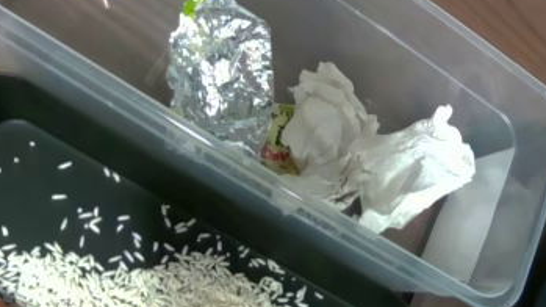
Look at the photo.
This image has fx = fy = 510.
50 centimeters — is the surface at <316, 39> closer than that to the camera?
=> yep
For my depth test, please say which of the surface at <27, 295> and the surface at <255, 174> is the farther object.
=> Probably the surface at <27, 295>.
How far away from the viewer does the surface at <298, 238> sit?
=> That's 28.9 centimeters.
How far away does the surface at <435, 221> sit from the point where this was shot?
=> Its depth is about 33.9 centimeters.
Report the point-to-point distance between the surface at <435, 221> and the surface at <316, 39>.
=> They're about 14.4 centimeters apart.
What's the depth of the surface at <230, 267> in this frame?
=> It's about 29.2 centimeters away.
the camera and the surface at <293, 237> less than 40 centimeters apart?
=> yep
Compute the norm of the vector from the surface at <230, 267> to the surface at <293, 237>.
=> It comes to 4.0 centimeters.
